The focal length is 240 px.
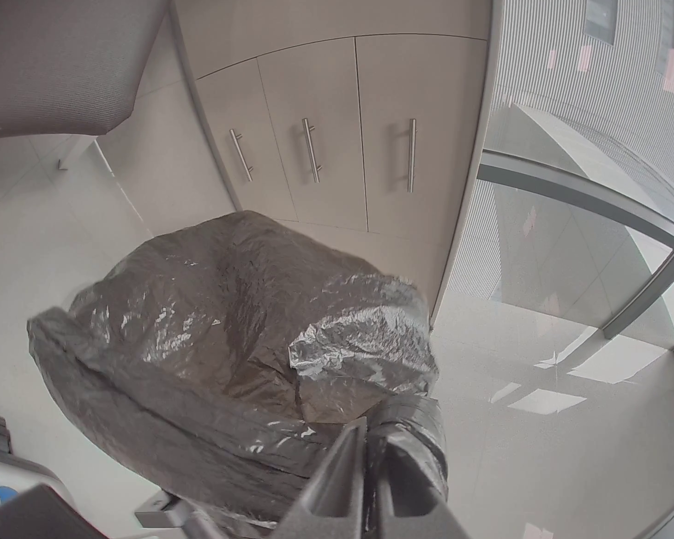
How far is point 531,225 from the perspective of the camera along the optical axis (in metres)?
0.824

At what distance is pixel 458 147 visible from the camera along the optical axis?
1.295 ft

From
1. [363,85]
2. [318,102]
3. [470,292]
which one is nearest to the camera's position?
[363,85]

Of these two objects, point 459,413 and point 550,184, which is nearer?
point 550,184

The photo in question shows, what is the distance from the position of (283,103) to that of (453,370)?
126.2 centimetres

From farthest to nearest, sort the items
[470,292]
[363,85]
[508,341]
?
1. [470,292]
2. [508,341]
3. [363,85]

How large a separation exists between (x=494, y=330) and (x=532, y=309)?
0.287m

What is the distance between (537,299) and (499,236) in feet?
1.647

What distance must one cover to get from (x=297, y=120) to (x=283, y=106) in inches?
1.72

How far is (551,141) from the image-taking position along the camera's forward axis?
584 mm

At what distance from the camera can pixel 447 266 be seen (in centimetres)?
59.9

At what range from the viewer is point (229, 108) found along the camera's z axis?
1.761 ft

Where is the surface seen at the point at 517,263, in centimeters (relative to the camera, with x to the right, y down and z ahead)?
(86.8, -5.2, 96.8)

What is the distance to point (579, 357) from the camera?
2.917 feet

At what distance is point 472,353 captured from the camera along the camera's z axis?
42.88 inches

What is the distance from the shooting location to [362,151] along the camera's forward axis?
492 mm

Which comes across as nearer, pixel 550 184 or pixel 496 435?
pixel 550 184

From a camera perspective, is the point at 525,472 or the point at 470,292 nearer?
the point at 525,472

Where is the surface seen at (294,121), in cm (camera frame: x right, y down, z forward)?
(-10.0, -33.5, 50.3)

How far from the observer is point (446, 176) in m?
0.443

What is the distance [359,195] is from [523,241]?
2.752ft

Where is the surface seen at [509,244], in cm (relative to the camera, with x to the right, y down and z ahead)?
(78.9, -13.8, 93.9)

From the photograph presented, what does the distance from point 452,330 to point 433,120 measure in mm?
1135
